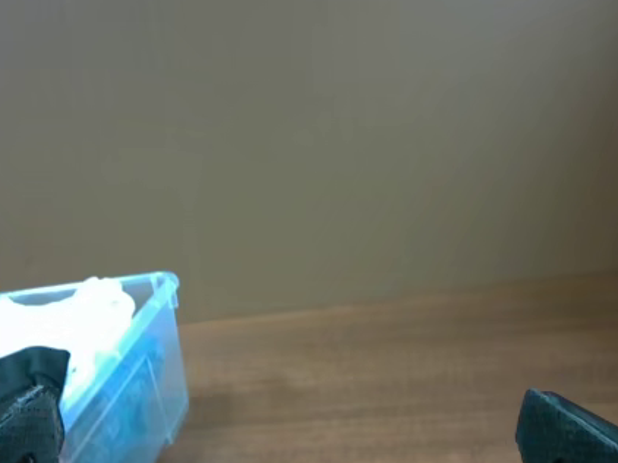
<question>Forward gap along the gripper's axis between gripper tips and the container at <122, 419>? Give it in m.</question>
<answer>0.195</answer>
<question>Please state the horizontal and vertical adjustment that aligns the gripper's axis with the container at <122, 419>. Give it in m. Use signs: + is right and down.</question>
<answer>[-0.137, 0.203]</answer>
